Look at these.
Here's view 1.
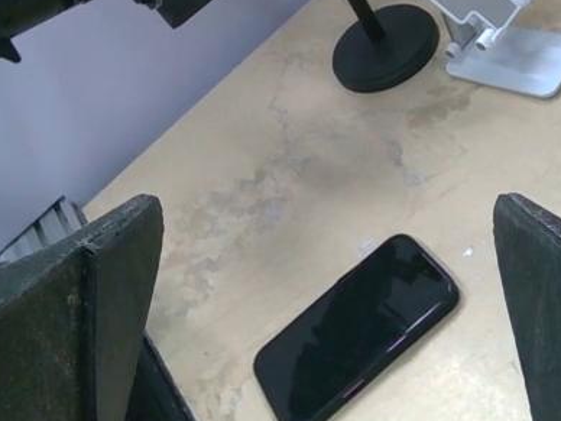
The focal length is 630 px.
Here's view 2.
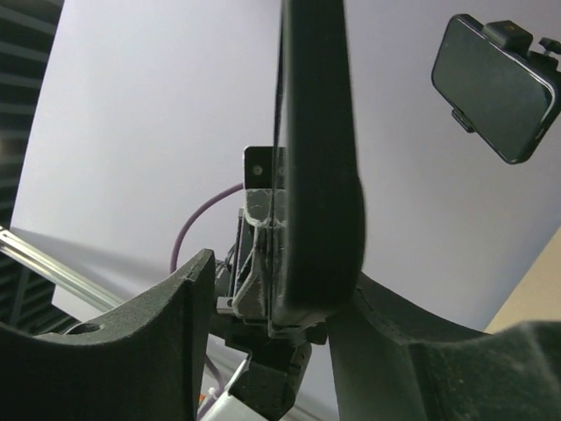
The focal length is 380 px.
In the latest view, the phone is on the right.
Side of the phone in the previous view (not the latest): right.
